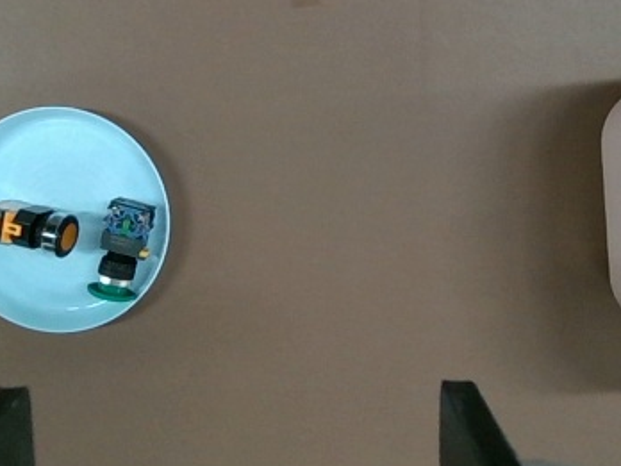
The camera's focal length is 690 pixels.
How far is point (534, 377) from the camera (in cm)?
57.2
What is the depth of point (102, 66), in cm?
56.9
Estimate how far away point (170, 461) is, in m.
0.586
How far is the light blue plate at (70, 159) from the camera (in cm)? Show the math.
Actual span ≈ 18.4 cm
Edge pixels: (57, 108), (57, 331)
Apparent span = 331 - 108 = 223 px
Depth = focal length * actual span / apparent span = 690 * 18.4 / 223 = 56.9 cm
